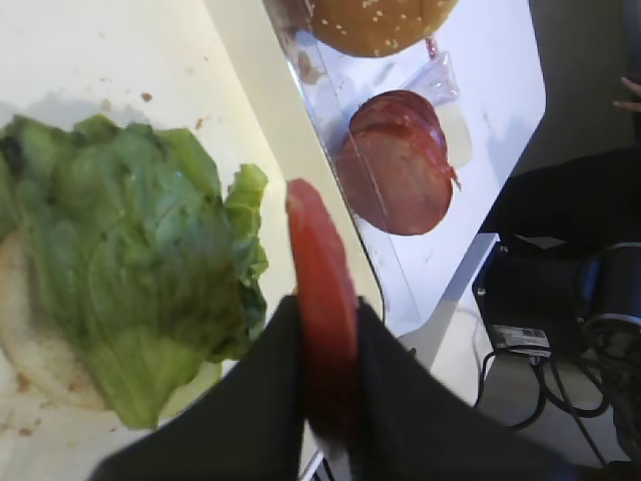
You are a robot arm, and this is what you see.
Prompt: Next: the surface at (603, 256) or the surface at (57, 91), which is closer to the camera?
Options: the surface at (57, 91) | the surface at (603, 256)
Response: the surface at (57, 91)

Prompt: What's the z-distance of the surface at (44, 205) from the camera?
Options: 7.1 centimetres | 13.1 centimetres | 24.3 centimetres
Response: 13.1 centimetres

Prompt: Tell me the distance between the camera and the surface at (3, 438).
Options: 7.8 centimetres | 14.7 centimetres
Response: 14.7 centimetres

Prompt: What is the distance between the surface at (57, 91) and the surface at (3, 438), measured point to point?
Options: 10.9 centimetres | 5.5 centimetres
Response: 10.9 centimetres

